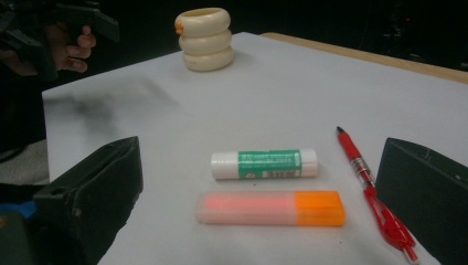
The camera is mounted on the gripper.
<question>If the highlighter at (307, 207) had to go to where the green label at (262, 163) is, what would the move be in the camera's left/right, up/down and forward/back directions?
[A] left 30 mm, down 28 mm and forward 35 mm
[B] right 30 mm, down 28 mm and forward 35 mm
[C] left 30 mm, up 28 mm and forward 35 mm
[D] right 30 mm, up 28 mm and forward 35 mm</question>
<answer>C</answer>
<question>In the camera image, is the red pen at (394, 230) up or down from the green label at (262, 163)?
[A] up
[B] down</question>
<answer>B</answer>
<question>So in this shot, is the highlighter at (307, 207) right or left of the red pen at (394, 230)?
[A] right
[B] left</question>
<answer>B</answer>
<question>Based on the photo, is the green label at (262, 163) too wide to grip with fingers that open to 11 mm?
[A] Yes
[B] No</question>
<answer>A</answer>
